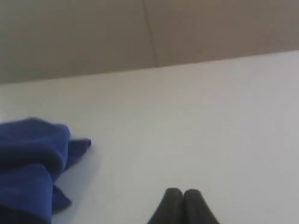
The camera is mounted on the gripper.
The side of the gripper that the towel @ <25, 182> is on is the left.
The z-distance from the camera to the towel @ <25, 182> is 34.7 cm.
